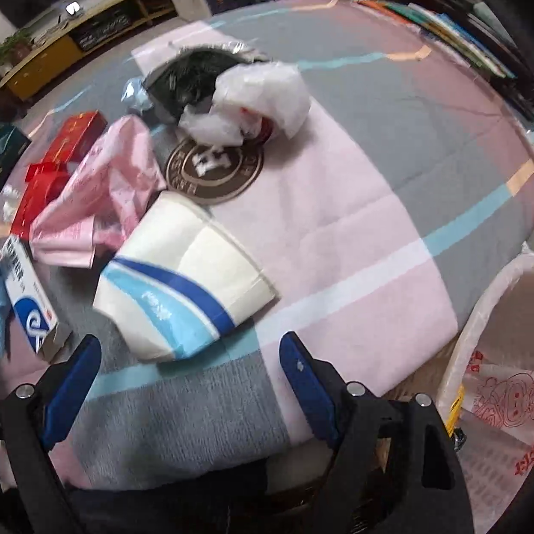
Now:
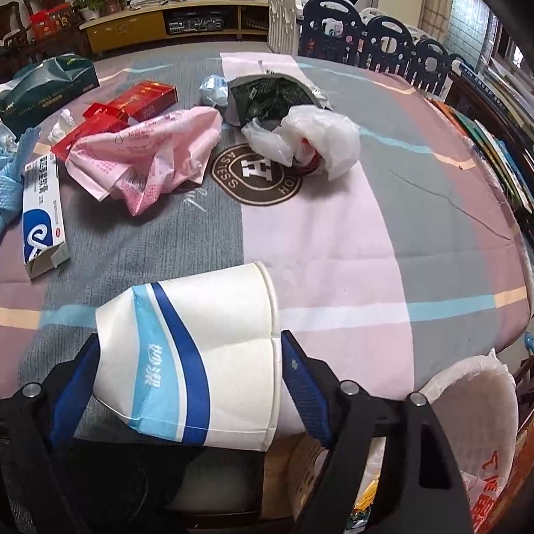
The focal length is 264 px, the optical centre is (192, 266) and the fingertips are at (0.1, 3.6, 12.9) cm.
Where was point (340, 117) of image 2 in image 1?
[272, 66]
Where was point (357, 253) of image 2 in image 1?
[350, 205]
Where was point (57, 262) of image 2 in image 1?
[63, 341]
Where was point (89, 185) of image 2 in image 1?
[69, 259]
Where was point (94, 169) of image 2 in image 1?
[65, 241]
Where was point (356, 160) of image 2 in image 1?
[309, 102]
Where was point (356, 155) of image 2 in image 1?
[306, 98]
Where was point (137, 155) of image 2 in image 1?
[91, 202]
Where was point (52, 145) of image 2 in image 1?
[10, 225]
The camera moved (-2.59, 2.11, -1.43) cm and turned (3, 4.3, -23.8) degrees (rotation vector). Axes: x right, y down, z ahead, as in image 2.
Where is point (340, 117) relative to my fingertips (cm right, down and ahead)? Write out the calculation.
Match in image 1: (272, 66)
Lens distortion: too large to triangulate
Depth ≈ 16.2 cm
Right of the camera ≈ 11.9 cm
Down from the camera ≈ -11.9 cm
From the fingertips = (right, down, depth) - fingertips = (11.9, -11.9, 16.2) - (0.1, 3.6, 12.9) = (11.8, -15.5, 3.3) cm
Between the fingers? no
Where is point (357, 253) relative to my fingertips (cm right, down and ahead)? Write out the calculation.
Match in image 1: (350, 205)
Lens distortion: too large to triangulate
Depth ≈ 17.0 cm
Right of the camera ≈ 12.3 cm
Down from the camera ≈ -1.0 cm
From the fingertips = (right, down, depth) - fingertips = (12.3, -1.0, 17.0) - (0.1, 3.6, 12.9) = (12.2, -4.6, 4.1) cm
Between the fingers? no
